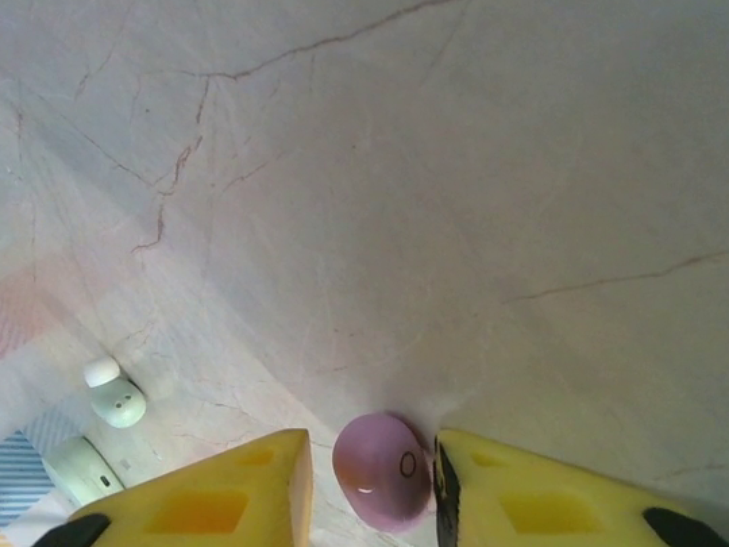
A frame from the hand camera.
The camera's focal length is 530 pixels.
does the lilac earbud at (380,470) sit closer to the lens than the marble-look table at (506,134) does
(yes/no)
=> no
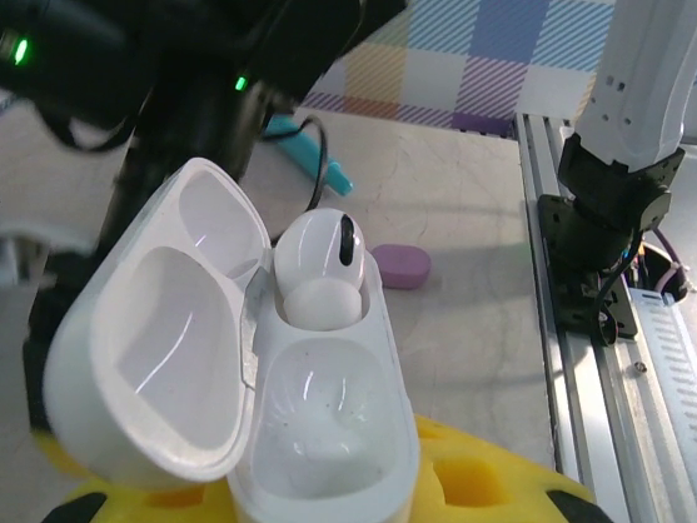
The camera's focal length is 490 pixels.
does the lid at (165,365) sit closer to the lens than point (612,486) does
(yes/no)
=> yes
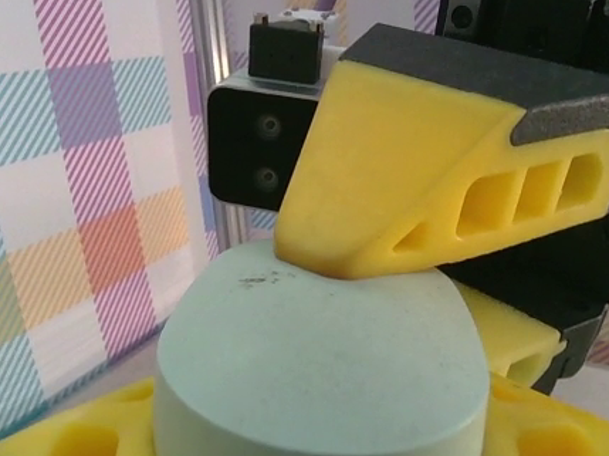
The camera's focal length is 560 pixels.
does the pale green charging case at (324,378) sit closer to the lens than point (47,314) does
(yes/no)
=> yes
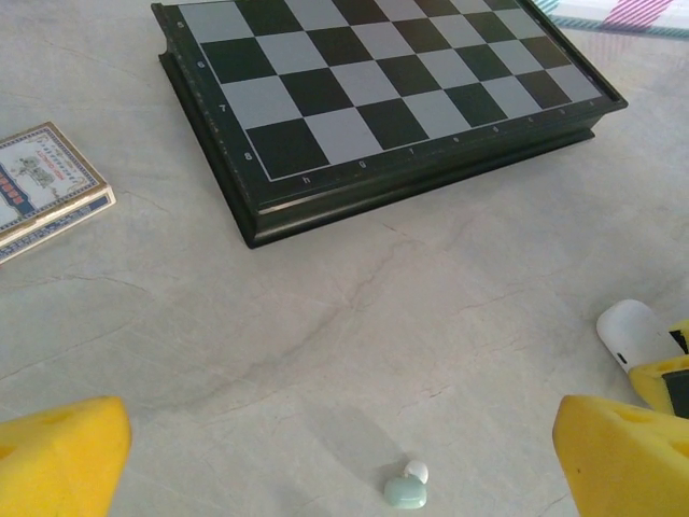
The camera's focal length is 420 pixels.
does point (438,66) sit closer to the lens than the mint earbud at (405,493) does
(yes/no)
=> no
